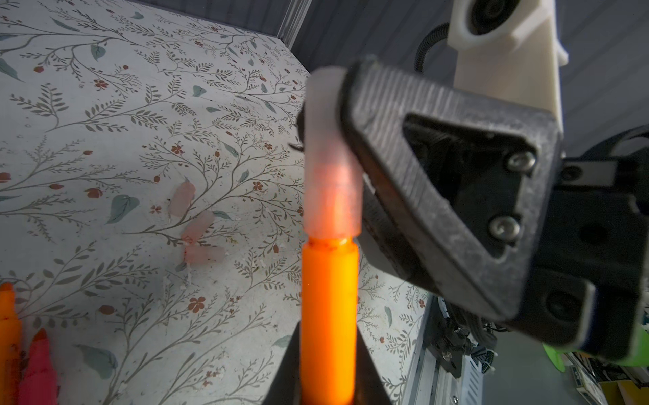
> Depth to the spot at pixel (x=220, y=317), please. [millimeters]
It's roughly 213mm from the lens.
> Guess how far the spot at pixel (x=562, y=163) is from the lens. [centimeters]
The spot at pixel (x=562, y=163) sits about 7.8cm away.
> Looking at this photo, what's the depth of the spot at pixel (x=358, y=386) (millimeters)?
It's 62mm away.
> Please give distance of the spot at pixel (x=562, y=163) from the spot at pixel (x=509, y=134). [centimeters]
Close to 3.3cm.
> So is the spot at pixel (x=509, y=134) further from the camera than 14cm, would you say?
no
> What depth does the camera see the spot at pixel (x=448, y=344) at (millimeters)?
It's 353mm away.
